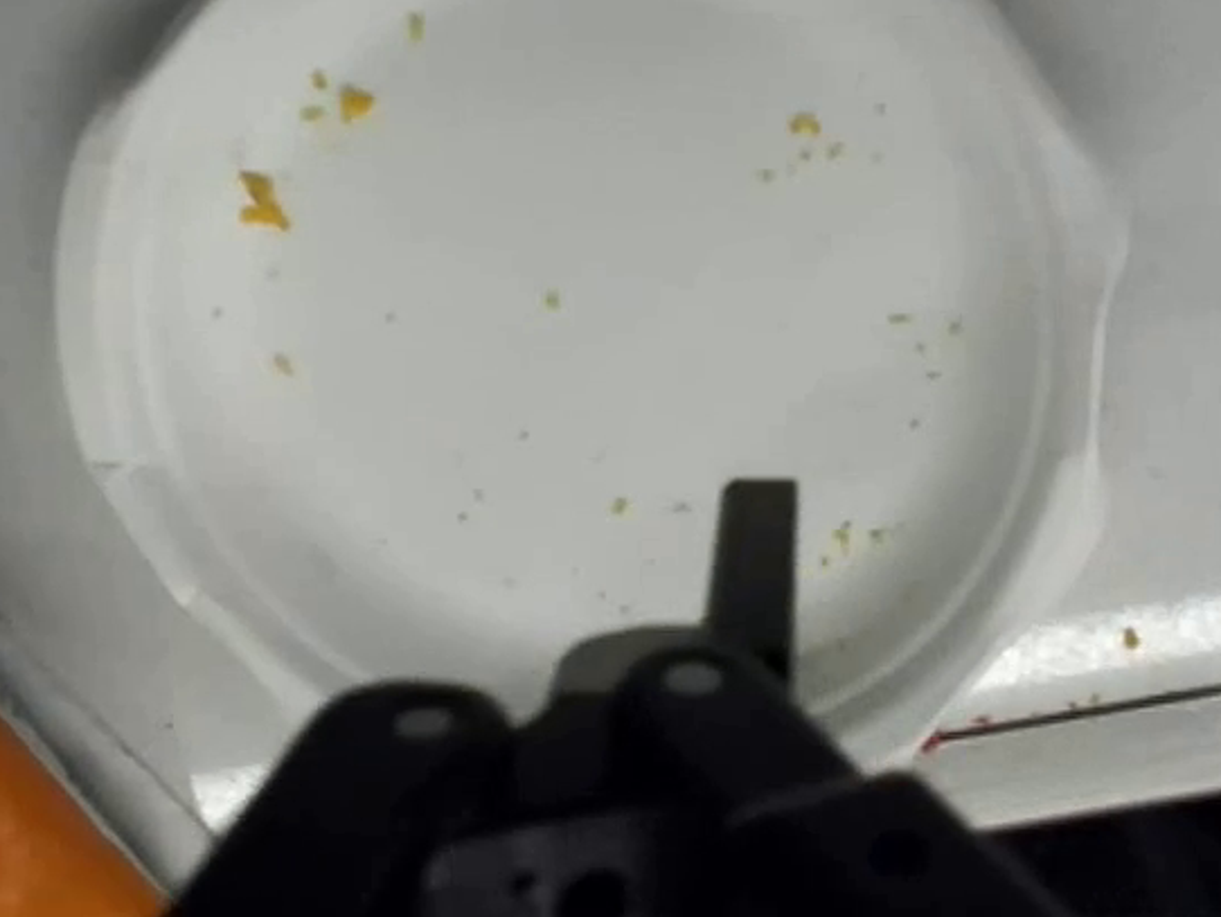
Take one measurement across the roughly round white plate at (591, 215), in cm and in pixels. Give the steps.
True span ≈ 14.2 cm
Edge pixels: (69, 196), (1101, 309)
Apparent span = sqrt((1101 - 69)^2 + (309 - 196)^2) = 1038 px
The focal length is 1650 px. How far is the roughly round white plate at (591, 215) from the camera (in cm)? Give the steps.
Distance = focal length * true span / apparent span = 1650 * 14.2 / 1038 = 22.6 cm
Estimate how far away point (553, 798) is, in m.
0.116
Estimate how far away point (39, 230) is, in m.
0.238
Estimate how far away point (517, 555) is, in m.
0.250
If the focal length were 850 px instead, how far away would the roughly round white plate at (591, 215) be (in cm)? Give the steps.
Distance = focal length * true span / apparent span = 850 * 14.2 / 1038 = 11.6 cm
